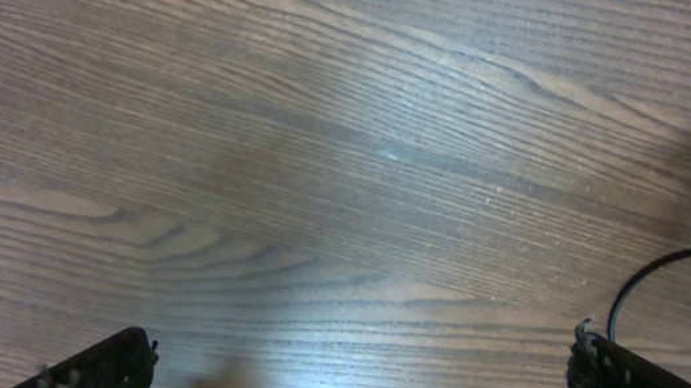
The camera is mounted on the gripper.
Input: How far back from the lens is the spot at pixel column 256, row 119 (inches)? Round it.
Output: About 11 inches
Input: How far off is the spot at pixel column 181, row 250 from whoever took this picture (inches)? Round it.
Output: About 12 inches
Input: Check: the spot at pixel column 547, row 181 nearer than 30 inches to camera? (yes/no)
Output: Yes
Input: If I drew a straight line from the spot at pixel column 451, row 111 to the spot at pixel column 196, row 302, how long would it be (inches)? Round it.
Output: About 9 inches
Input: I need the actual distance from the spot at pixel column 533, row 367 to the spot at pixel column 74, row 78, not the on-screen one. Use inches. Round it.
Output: About 15 inches
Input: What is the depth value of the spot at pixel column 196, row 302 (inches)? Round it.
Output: About 12 inches
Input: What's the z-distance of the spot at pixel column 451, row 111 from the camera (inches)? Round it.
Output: About 11 inches
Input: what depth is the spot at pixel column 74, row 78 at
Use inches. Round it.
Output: About 11 inches
